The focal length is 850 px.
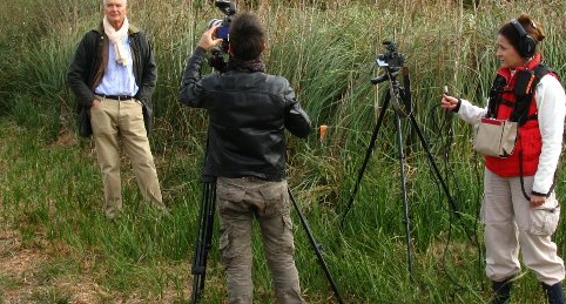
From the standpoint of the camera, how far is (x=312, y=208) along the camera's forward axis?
6353mm

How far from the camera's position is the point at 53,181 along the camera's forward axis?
314 inches

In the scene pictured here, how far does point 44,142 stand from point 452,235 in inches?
257

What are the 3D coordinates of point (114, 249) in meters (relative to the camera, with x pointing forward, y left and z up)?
(6.09, 1.21, -0.70)

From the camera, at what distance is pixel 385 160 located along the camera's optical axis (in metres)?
6.86

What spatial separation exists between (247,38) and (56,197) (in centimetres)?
372

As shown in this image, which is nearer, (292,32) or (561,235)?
(561,235)

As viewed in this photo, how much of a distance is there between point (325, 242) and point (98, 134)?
7.91 feet

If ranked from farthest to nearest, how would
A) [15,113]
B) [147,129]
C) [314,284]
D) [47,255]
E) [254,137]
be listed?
[15,113]
[147,129]
[47,255]
[314,284]
[254,137]

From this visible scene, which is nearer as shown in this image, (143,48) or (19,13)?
(143,48)

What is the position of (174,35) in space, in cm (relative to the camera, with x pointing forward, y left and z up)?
(898, 114, 122)

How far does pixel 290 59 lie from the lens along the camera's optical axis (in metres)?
7.84

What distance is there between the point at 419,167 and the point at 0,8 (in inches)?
460

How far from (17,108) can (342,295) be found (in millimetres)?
8213

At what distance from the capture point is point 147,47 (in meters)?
7.17

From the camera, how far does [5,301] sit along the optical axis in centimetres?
549

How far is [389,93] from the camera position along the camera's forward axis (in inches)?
199

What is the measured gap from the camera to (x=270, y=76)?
14.2 ft

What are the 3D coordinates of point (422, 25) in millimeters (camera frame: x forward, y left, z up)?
(7622, -1240, 1130)

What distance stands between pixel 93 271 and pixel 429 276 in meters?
2.37

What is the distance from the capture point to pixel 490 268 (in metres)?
4.59

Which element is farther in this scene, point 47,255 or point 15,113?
point 15,113

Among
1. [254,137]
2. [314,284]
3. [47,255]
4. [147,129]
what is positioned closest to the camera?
[254,137]
